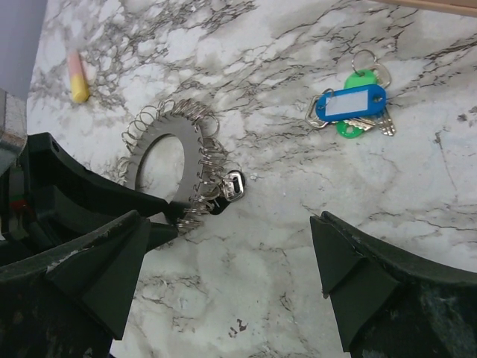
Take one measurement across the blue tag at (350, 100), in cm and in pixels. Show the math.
Real size ≈ 2.1 cm
Edge pixels: (348, 88), (353, 117)
Size in pixels = √((353 - 348)² + (117 - 88)²) = 29 px
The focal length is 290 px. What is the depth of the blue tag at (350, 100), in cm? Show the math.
Depth = focal length · real size / size in pixels = 290 · 2.1 / 29 = 21.0 cm
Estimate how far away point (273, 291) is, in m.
0.222
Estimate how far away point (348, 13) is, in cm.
22.0
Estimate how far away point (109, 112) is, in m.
0.398
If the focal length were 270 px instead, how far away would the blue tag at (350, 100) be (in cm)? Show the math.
Depth = focal length · real size / size in pixels = 270 · 2.1 / 29 = 19.6 cm
